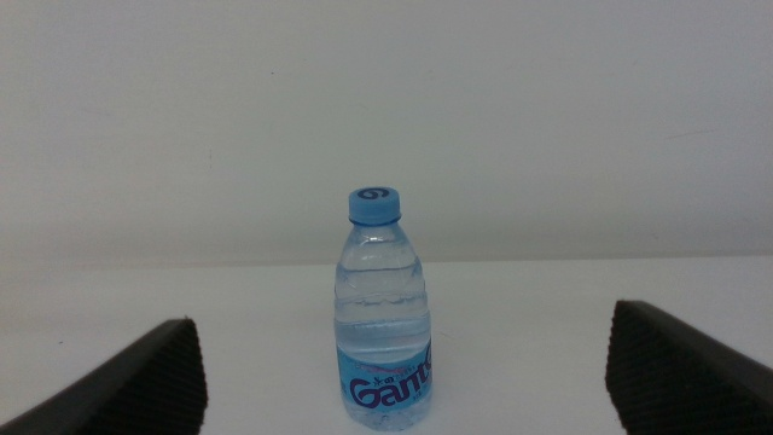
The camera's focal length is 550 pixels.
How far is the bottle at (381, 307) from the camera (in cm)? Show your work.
Real size ≈ 5.8 cm
Opposite edges: (335, 310), (427, 306)
Size in pixels = √((427 − 335)² + (310 − 306)²) = 92 px
Depth = focal length × real size ÷ size in pixels = 550 × 5.8 ÷ 92 = 34.7 cm
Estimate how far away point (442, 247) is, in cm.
66.5
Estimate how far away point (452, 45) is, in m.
0.569
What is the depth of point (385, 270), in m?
0.326
